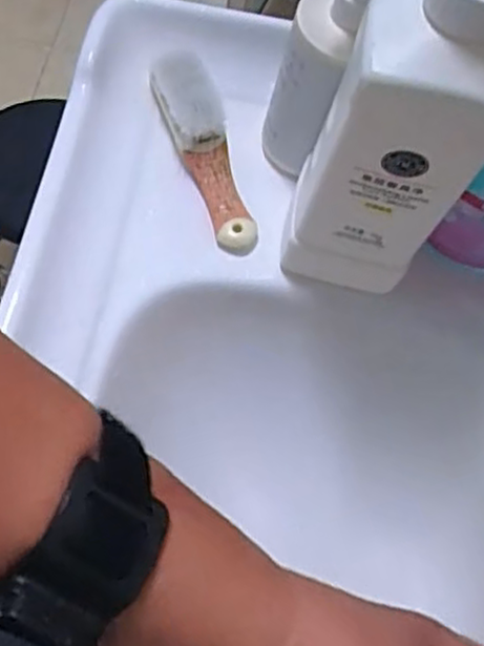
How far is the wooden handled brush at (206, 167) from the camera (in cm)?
53.0
